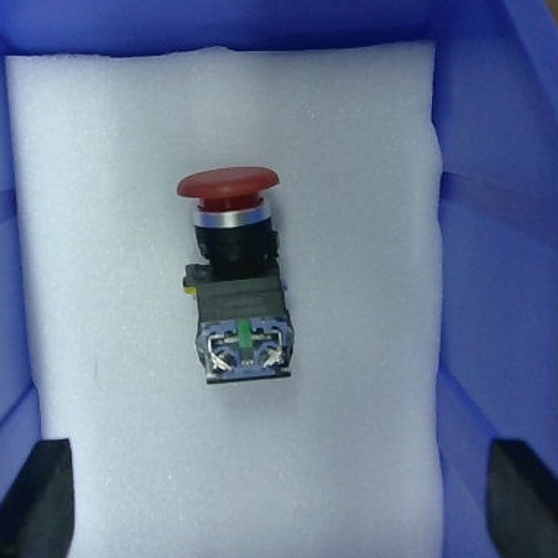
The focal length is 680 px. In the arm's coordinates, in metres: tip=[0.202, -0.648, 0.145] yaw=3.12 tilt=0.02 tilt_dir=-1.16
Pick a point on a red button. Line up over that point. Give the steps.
Red button: at (235, 280)
Spot straight below the gripper: (271, 340)
Gap right in the image ≈ -0.013 m
Gap up in the image ≈ 0.023 m
Image right, in the arm's axes = (cos(yaw), sin(yaw)) = (cos(3.12), sin(3.12)) = (-1.000, 0.022)
Image up, in the arm's axes = (-sin(yaw), cos(yaw)) = (-0.022, -1.000)
Move = gap right × image right + gap up × image up = -0.013 × (-1.000, 0.022) + 0.023 × (-0.022, -1.000) = (0.012, -0.023) m
New position = tip + move = (0.202, -0.648) + (0.012, -0.023) = (0.214, -0.671) m
Length of the move = √(0.012² + (-0.023)²) = 0.026 m
Already lined up (within 0.02 m)? 0.026 ≥ 0.02, so no
